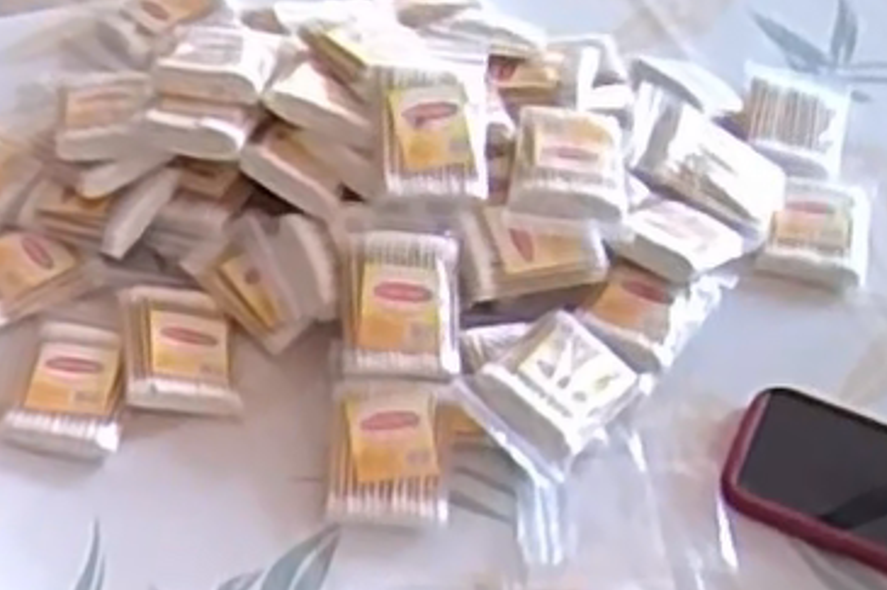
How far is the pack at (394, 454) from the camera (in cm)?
71.6
